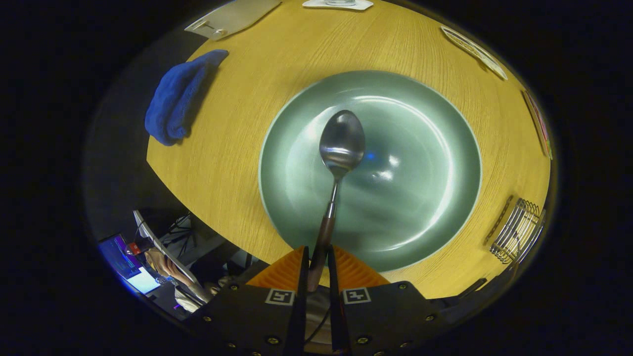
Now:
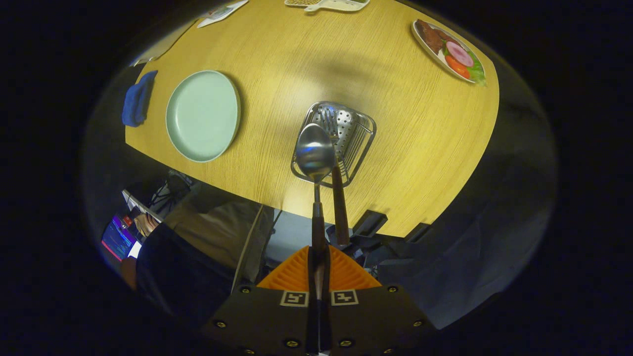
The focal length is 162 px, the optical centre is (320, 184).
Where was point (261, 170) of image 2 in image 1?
[435, 273]
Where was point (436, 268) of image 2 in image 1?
out of view
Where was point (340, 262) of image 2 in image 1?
on the gripper
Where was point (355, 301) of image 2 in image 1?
on the gripper
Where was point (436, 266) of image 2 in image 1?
out of view
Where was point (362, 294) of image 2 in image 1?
on the gripper
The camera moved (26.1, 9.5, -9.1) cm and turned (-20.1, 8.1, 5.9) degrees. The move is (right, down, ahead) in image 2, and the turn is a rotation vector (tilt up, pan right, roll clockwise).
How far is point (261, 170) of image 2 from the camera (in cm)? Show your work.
Match in image 1: (435, 273)
Lens distortion: too large to triangulate
Depth ≈ 30.0 cm
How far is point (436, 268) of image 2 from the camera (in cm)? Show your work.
Match in image 1: out of view, so can't triangulate
Depth ≈ 48.8 cm
